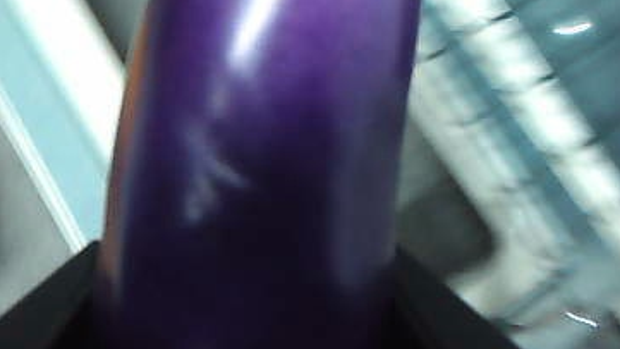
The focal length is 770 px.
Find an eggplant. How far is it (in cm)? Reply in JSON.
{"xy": [268, 93], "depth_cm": 7.9}
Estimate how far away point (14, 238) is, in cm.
27.6
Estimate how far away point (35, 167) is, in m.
0.280
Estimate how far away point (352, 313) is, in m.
0.082
